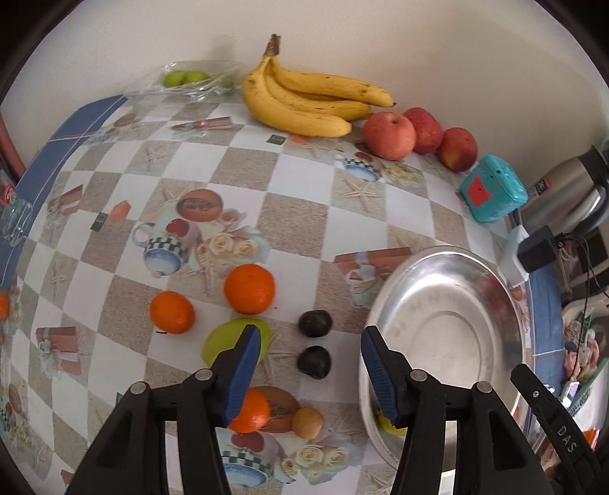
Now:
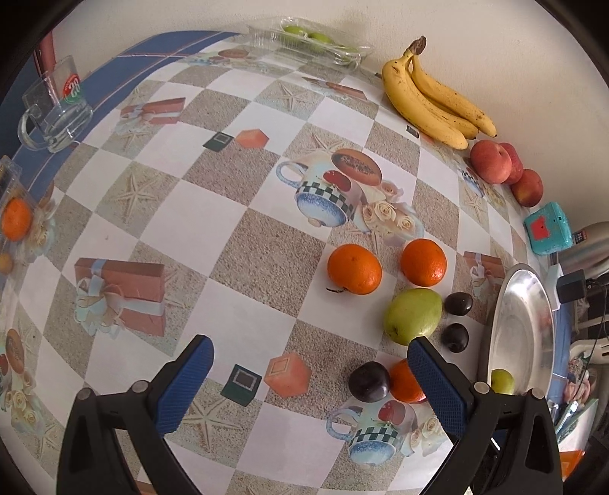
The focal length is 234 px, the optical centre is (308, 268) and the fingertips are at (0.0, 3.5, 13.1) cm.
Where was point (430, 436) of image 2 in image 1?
[312, 466]
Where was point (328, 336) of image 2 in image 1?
[171, 369]
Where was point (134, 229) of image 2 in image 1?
[59, 303]
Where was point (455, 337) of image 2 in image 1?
[312, 362]
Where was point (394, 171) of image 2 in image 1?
[238, 195]
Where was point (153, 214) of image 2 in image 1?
[67, 290]
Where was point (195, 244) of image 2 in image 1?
[88, 309]
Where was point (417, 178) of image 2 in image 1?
[267, 192]
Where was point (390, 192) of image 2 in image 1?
[230, 220]
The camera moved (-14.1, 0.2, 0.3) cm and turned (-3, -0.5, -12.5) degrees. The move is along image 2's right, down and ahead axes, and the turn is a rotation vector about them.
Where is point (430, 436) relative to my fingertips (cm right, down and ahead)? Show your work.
In image 1: (312, 466)
Lens distortion: too large to triangulate
Estimated depth: about 15.0 cm
Right of the camera: about 11.0 cm
Down from the camera: about 15.3 cm
From the fingertips = (right, down, depth) - fingertips = (11.0, 15.3, 15.0) - (0.0, 3.5, 13.1) = (11.0, 11.8, 1.9) cm
Would the fingertips close on that exact spot? no
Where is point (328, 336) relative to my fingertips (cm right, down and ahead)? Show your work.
In image 1: (171, 369)
Lens distortion: too large to triangulate
Estimated depth: about 15.8 cm
Right of the camera = (x - centre x) * depth / focal length = (328 - 308) * 15.8 / 234 = 1.4 cm
Down from the camera = (y - centre y) * depth / focal length = (336 - 268) * 15.8 / 234 = 4.6 cm
From the fingertips = (right, down, depth) - fingertips = (1.4, 4.6, 15.8) - (0.0, 3.5, 13.1) = (1.4, 1.1, 2.7) cm
Would the fingertips close on that exact spot? no
